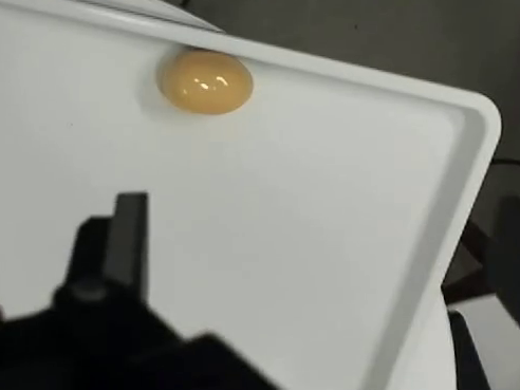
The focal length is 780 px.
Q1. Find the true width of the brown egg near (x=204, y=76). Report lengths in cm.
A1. 4.3

